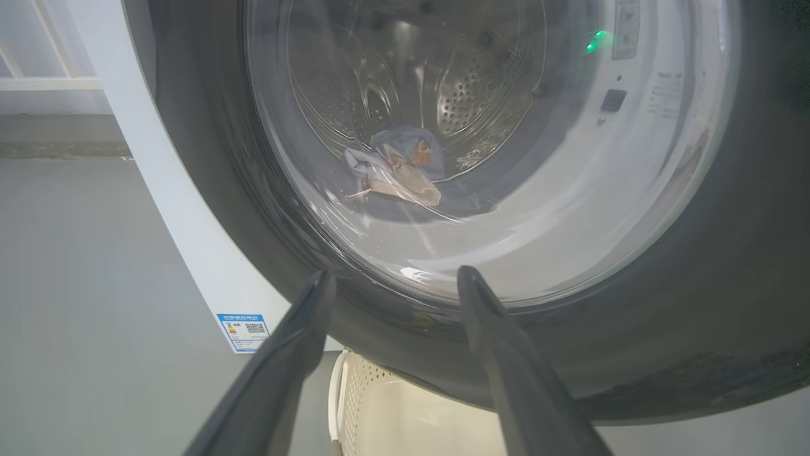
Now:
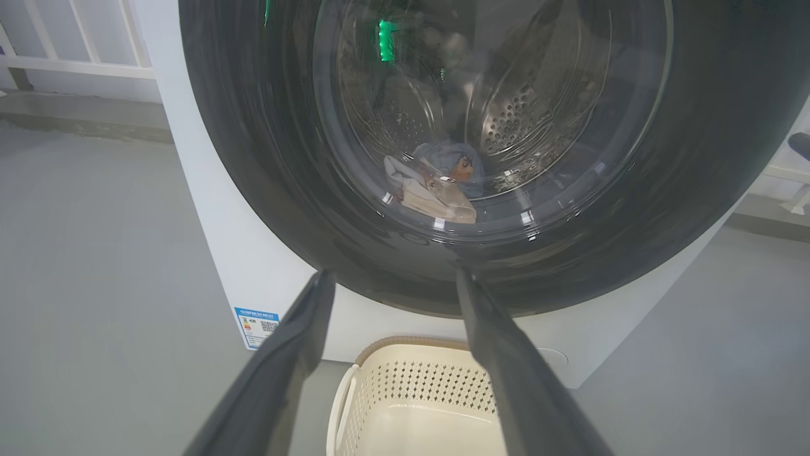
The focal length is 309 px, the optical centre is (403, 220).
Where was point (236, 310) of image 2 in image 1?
[219, 316]
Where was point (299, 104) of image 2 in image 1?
[252, 108]
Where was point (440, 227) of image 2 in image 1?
[408, 212]
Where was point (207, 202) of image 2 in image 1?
[170, 215]
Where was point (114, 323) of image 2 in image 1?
[91, 350]
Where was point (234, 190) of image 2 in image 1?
[197, 201]
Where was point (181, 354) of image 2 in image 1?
[167, 369]
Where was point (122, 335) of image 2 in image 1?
[102, 361]
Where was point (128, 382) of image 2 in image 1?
[118, 406]
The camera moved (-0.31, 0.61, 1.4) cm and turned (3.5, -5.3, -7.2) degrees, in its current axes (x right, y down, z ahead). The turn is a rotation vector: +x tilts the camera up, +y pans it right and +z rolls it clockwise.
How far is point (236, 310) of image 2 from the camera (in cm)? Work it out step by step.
Same point in image 1: (219, 316)
Lens distortion: small
With the camera's turn undone = (219, 316) rotated by (-3.5, 5.3, 7.2) degrees = (242, 310)
Disparity in x = 242 - 236 = 6 px, too small to triangulate
Depth by eye ≈ 45.4 cm
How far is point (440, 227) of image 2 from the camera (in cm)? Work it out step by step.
Same point in image 1: (408, 212)
Lens distortion: small
With the camera's turn undone = (408, 212) rotated by (-3.5, 5.3, 7.2) degrees = (436, 233)
Disparity in y = 233 - 227 = 6 px, too small to triangulate
Depth by eye ≈ 36.0 cm
